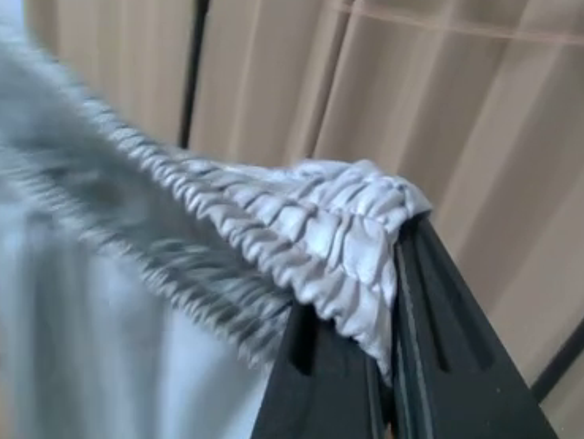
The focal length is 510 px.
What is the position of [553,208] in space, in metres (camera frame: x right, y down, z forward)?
(0.415, -0.018, 0.789)

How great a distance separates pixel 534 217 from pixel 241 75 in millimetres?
621

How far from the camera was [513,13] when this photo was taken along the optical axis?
0.73m

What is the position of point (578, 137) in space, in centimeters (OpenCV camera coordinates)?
(42.2, -12.2, 73.0)

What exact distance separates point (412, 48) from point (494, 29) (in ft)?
0.45

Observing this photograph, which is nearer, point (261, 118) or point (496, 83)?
point (496, 83)

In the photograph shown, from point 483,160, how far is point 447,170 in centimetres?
6.8

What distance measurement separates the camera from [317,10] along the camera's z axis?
934 millimetres

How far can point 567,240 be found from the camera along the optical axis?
2.595 feet

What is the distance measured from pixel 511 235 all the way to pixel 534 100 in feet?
0.74

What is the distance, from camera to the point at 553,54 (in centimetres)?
71.9

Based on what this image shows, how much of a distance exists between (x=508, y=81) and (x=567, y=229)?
0.25m

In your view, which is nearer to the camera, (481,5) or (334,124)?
(481,5)

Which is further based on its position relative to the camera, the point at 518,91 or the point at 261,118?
the point at 261,118

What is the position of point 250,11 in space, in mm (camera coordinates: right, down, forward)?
(-75, -384, 972)

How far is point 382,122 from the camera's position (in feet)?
3.05

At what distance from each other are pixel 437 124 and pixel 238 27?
45.1 cm

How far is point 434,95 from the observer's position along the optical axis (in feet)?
2.69

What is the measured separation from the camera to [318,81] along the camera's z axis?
38.24 inches

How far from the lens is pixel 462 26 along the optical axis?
0.75 meters

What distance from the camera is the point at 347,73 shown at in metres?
0.92
